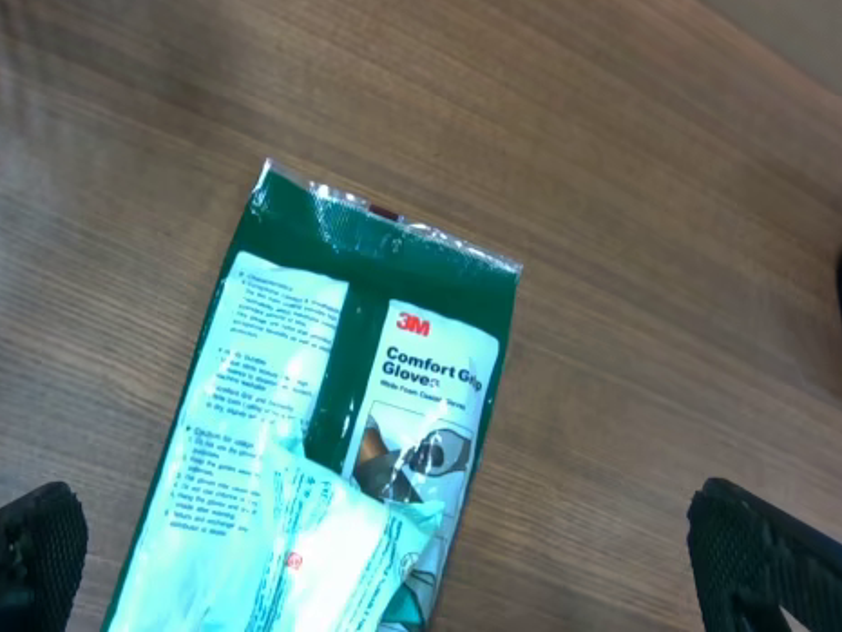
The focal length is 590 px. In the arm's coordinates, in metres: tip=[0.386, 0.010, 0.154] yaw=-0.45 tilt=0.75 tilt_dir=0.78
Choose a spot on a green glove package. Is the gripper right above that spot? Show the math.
Green glove package: pixel (323, 451)
Spot straight below the gripper: (282, 478)
Gap right in the picture: about 0.016 m
Gap up in the picture: about 0.011 m
Picture right, in the arm's axes = (cos(yaw), sin(yaw)) = (cos(-0.45), sin(-0.45)) = (0.900, -0.435)
Picture up, in the arm's axes = (-sin(yaw), cos(yaw)) = (0.435, 0.900)
Move = gap right * picture right + gap up * picture up = 0.016 * (0.900, -0.435) + 0.011 * (0.435, 0.900) = (0.019, 0.003) m
Target = tip + move = (0.386, 0.010) + (0.019, 0.003) = (0.405, 0.013) m
Length of the move = sqrt(0.019^2 + 0.003^2) = 0.019 m
Lined up (within 0.02 m)? 0.019 < 0.02, so yes
